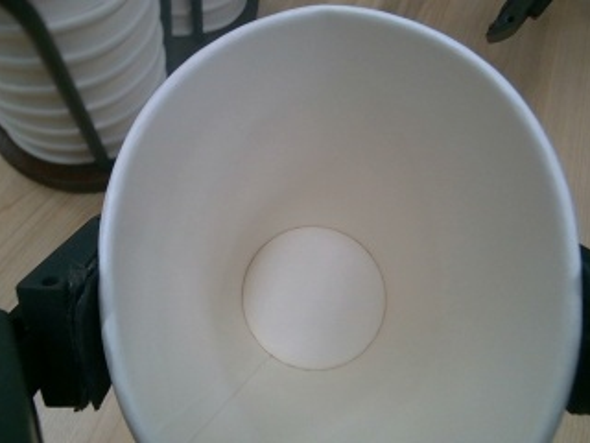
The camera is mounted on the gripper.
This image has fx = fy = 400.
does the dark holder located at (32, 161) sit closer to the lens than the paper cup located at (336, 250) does no
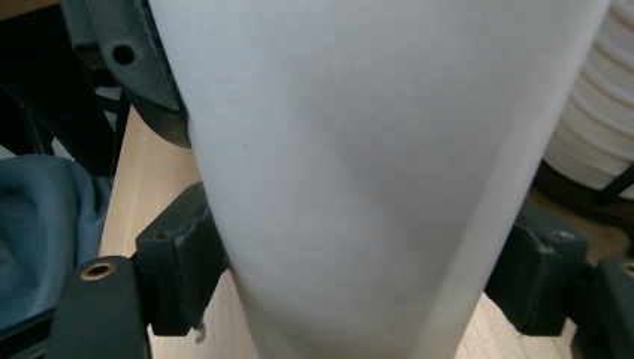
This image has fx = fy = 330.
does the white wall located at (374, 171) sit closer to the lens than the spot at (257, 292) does yes
